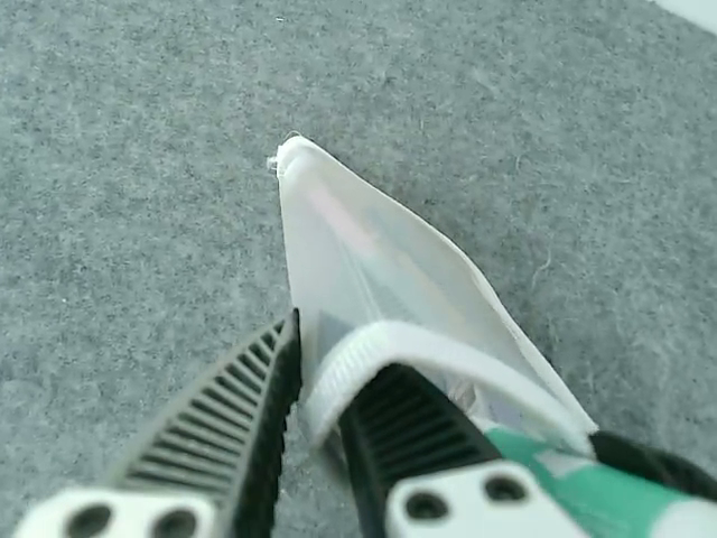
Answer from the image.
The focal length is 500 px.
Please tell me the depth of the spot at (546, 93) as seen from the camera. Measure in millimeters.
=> 328
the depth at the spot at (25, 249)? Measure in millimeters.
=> 266
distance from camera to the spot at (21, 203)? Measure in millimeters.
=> 271
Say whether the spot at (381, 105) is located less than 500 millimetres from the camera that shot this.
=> Yes
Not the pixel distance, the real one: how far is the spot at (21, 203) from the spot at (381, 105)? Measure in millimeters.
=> 210
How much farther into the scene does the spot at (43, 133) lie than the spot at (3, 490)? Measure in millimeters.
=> 44
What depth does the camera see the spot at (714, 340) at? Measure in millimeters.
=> 305
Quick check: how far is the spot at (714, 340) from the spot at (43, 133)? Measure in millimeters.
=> 407
